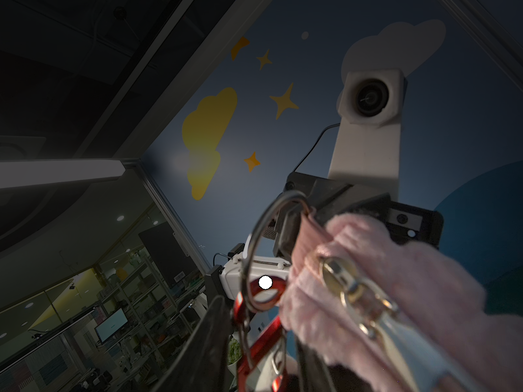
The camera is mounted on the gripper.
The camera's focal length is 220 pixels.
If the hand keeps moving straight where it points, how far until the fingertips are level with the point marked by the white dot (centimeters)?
0.8 cm

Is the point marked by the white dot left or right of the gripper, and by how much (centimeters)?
Right: 0.3 cm

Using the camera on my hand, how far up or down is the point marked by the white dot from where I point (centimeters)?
Up: 0.5 cm

